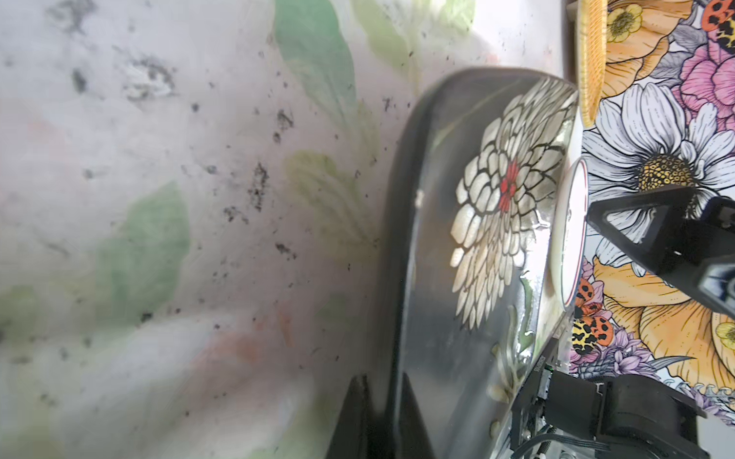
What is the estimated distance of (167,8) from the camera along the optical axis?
0.077m

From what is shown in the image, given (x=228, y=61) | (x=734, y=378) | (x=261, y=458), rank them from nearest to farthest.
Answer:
1. (x=228, y=61)
2. (x=261, y=458)
3. (x=734, y=378)

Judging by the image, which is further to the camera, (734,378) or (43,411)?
(734,378)

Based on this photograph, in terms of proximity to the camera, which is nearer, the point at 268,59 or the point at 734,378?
the point at 268,59

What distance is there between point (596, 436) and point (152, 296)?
0.463 m

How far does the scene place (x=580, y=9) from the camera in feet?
1.144

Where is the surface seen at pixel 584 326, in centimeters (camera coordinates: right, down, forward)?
(44.9, 18.6, 67.3)

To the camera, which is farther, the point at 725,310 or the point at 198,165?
the point at 725,310

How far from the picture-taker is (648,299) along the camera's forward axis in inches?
23.54

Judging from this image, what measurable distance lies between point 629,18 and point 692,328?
1.743 ft

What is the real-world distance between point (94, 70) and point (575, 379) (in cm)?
50.6

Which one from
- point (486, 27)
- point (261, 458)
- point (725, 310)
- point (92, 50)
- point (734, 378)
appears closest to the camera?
point (92, 50)

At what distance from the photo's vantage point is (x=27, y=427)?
2.79 inches

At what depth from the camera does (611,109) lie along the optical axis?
1.957 feet

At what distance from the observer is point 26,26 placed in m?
0.062

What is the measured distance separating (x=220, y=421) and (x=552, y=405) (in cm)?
42.4

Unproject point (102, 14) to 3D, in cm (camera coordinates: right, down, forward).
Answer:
(-5.6, -4.3, 6.9)

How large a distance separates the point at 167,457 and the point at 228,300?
0.128ft

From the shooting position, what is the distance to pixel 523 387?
380mm

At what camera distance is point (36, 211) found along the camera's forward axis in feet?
0.219

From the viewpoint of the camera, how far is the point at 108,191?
7.5 cm

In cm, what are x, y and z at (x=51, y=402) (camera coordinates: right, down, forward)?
(-6.5, 3.3, 7.3)

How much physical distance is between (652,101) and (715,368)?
1.455 feet
